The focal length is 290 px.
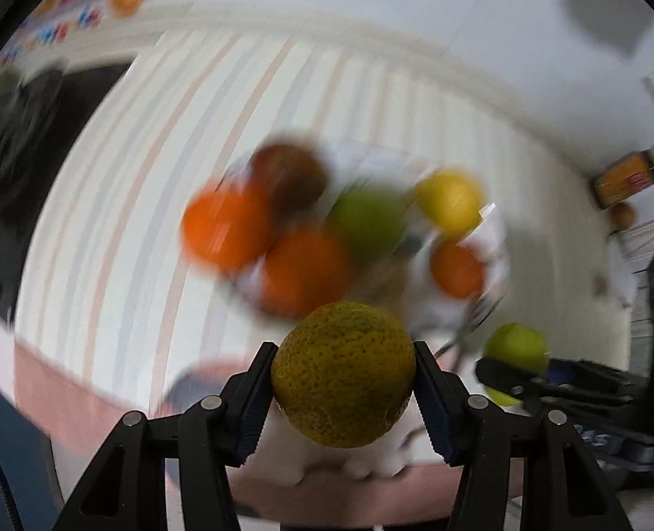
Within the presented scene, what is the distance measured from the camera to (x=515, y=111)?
328 millimetres

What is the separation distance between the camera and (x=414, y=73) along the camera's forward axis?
33.2 centimetres

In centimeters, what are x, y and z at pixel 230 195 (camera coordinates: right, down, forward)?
(-6.3, -4.5, 17.4)

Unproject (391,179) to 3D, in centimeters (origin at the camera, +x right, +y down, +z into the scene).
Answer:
(6.2, -8.4, 26.3)

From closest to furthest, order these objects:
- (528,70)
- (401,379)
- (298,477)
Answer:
1. (401,379)
2. (298,477)
3. (528,70)

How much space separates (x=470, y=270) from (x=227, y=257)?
7.13 inches

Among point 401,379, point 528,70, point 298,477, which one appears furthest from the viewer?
point 528,70

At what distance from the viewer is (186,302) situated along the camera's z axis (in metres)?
0.22

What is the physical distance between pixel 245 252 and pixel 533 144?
1.551 ft

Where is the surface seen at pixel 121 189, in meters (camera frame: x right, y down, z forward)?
(-0.215, -0.080, 0.233)

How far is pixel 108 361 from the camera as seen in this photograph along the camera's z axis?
19.6 centimetres

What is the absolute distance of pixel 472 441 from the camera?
0.06 meters

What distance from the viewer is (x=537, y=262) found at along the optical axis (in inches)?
11.53

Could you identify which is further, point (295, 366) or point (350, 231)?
point (350, 231)

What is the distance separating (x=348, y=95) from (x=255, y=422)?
1.122 ft

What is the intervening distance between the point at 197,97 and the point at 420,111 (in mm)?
277

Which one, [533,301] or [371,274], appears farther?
[533,301]

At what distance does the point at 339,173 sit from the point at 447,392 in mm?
222

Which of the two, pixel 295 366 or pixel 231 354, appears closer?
pixel 295 366

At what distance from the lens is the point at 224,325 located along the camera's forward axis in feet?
0.73

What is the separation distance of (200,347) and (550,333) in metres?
0.40

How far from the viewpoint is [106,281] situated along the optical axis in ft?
0.69

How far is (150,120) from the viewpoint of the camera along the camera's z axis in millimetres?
254
